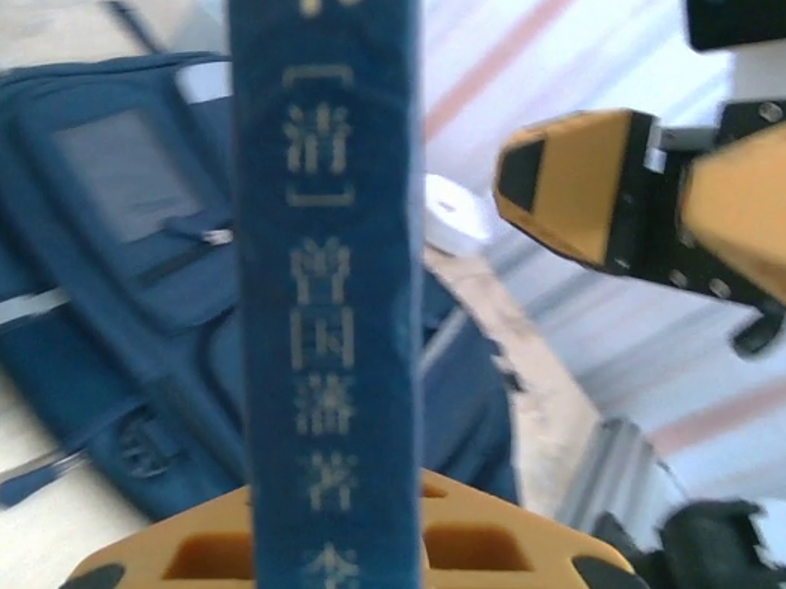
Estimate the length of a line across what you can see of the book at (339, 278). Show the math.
Physical size ≈ 1.4 cm
Opposite edges: (242, 279), (421, 278)
Size in the image = sqrt((421 - 242)^2 + (279 - 278)^2) = 179 px
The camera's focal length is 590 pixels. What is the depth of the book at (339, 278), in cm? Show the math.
Distance from the camera = focal length * physical size / size in the image = 590 * 1.4 / 179 = 4.6 cm
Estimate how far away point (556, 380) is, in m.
0.70
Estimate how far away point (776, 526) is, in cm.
41.3
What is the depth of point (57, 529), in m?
0.28
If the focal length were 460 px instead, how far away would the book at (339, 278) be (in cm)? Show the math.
Distance from the camera = focal length * physical size / size in the image = 460 * 1.4 / 179 = 3.6 cm
